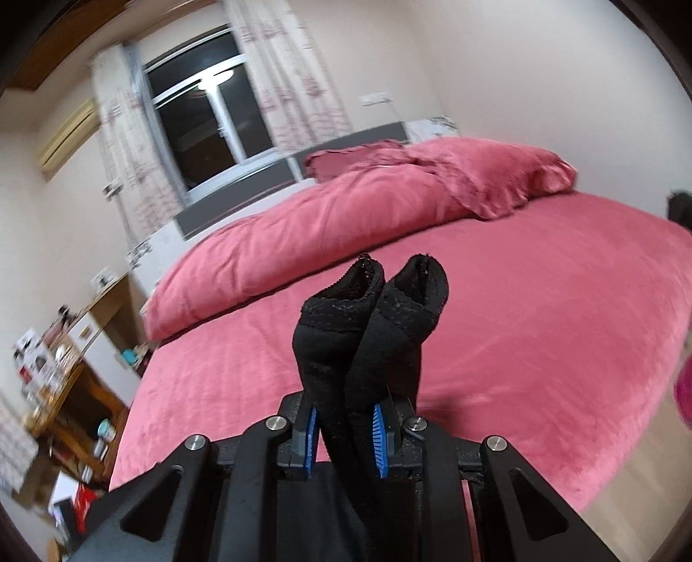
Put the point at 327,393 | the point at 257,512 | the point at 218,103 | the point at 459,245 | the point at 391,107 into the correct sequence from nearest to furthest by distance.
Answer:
the point at 257,512, the point at 327,393, the point at 459,245, the point at 218,103, the point at 391,107

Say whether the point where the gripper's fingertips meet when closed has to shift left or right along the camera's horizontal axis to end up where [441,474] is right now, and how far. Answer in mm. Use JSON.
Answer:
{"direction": "right", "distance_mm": 24}

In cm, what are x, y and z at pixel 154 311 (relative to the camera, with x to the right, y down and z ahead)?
(-64.5, 3.2, 73.9)

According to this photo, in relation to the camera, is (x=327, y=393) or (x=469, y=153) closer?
(x=327, y=393)

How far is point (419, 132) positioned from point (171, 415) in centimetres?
239.1

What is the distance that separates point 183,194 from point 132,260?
683 mm

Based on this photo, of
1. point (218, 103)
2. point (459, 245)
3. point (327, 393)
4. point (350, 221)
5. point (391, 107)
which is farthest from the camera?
point (391, 107)

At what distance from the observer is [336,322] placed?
0.279 feet

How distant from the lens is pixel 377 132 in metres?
1.778

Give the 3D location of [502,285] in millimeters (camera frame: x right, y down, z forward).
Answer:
(310, -32, 454)

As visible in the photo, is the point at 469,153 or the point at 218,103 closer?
the point at 469,153

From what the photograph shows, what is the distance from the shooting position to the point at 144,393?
0.599 m

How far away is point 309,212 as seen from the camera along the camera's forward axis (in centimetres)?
77.1

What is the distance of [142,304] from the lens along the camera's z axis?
1905 millimetres

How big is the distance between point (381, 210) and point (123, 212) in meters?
2.167

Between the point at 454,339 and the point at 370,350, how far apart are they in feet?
1.180

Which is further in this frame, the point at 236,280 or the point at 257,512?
the point at 236,280

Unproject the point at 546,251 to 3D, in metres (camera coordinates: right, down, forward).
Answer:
(0.474, -0.119, 0.480)

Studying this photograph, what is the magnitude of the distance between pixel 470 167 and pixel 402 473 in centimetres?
83.9

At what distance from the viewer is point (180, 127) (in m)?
1.529

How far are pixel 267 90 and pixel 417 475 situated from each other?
7.209 ft

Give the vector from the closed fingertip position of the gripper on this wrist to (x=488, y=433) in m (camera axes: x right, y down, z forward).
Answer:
(0.173, 0.122, 0.129)

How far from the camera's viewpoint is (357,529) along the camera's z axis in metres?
0.213

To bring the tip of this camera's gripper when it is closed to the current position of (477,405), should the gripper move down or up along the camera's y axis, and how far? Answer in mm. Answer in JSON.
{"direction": "down", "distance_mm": 98}

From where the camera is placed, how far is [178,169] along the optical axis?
164.8 cm

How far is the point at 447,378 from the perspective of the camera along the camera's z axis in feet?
1.146

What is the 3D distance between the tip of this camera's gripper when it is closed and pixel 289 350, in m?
0.415
